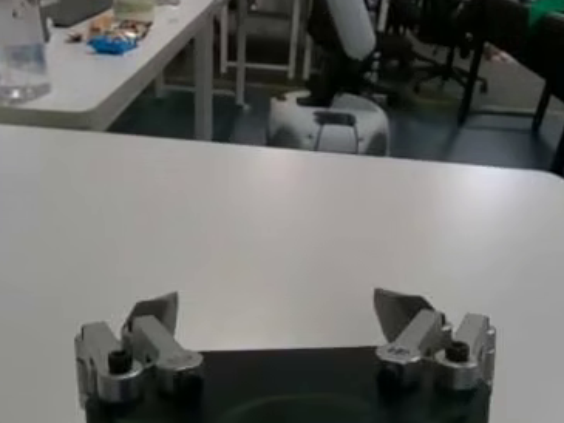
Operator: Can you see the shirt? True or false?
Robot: false
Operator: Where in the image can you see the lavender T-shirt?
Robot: I can't find the lavender T-shirt in this picture.
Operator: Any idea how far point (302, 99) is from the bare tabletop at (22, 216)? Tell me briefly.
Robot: Approximately 2.09 m.
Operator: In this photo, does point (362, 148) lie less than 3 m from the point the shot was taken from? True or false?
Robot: true
